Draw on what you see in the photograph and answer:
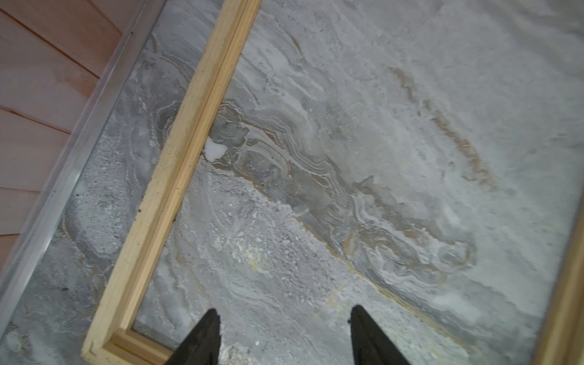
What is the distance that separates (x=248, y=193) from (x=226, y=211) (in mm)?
23

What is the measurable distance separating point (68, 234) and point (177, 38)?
0.631 ft

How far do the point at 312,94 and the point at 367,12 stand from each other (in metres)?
0.084

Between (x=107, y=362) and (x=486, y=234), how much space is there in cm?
30.6

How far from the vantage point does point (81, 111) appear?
244 mm

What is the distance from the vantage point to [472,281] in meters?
0.173

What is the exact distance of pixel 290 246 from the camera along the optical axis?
18.0 cm

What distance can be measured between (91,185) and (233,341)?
0.588 feet

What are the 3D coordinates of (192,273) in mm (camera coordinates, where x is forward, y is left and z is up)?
(181, 85, -72)

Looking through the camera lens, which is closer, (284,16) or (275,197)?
(275,197)

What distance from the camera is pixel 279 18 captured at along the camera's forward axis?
8.12 inches

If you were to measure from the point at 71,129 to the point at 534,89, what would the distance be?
445 mm

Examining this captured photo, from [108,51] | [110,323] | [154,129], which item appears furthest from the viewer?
[108,51]

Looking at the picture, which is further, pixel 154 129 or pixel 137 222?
pixel 154 129

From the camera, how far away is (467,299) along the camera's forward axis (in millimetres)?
171

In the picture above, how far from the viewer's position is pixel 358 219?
18.1 centimetres

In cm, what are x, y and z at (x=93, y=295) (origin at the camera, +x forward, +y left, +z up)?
(18.2, 17.3, -9.2)

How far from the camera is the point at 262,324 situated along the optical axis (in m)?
0.173

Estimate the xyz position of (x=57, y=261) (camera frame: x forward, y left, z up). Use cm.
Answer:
(18.5, 20.9, -6.6)

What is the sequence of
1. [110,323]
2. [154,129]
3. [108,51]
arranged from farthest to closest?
[108,51] → [154,129] → [110,323]

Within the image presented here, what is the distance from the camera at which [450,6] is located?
7.91 inches

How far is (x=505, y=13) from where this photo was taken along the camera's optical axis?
0.198 metres

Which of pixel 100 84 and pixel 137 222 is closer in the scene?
pixel 137 222
